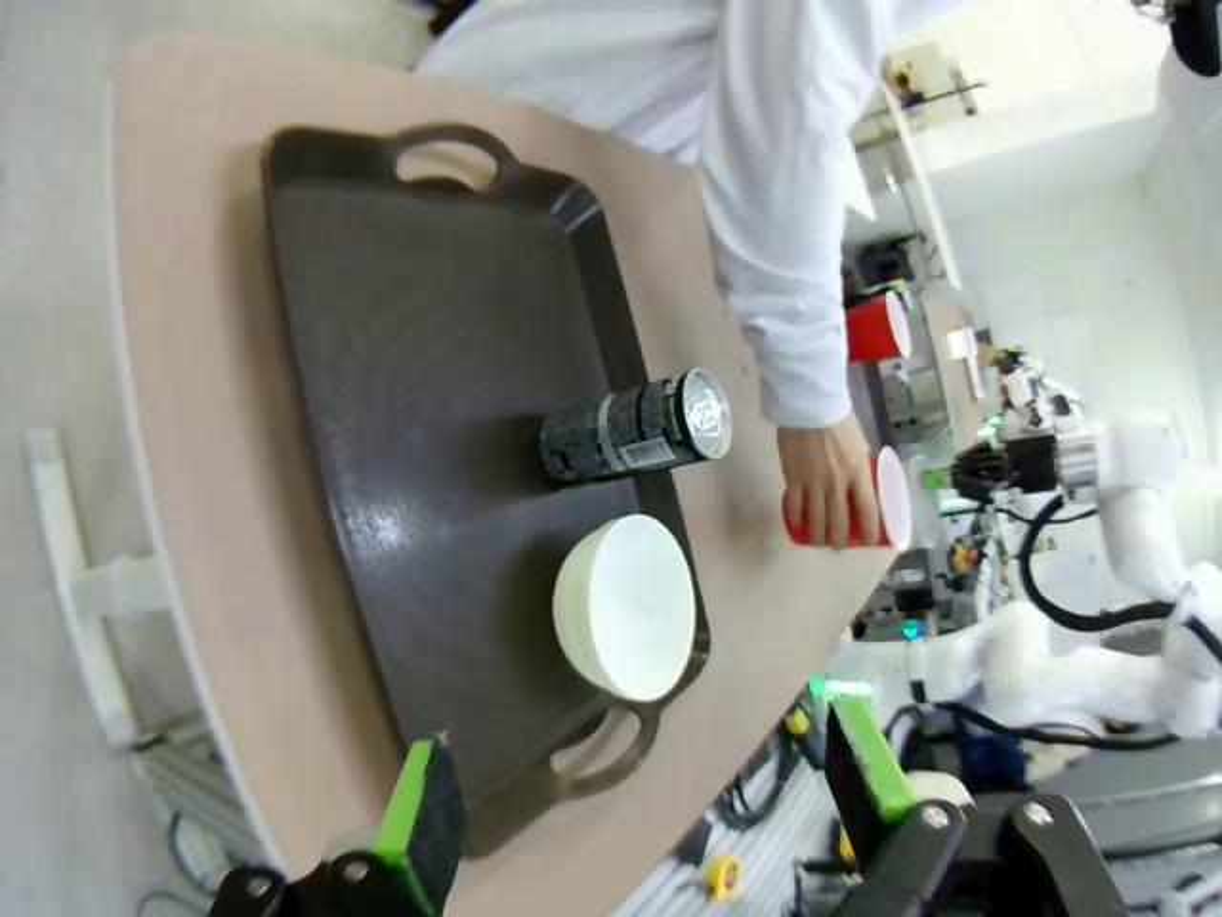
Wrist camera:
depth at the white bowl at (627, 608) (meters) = 0.401
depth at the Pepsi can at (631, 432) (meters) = 0.380
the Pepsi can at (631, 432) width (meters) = 0.046
